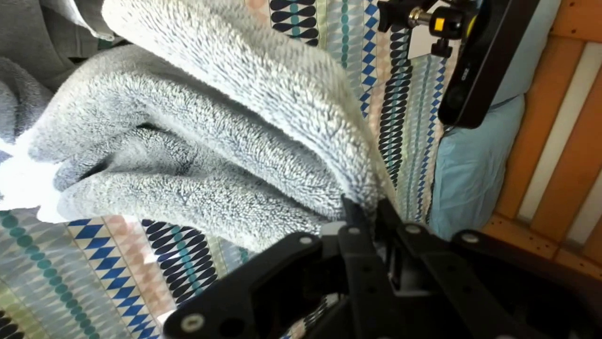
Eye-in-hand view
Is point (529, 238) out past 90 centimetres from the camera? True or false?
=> true
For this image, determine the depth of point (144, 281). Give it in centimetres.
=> roughly 63 centimetres
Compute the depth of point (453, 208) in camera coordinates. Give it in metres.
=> roughly 1.38 metres
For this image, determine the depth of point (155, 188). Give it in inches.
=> roughly 7 inches
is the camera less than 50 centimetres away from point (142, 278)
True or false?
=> false
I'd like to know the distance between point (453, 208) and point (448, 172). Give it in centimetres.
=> roughly 21 centimetres
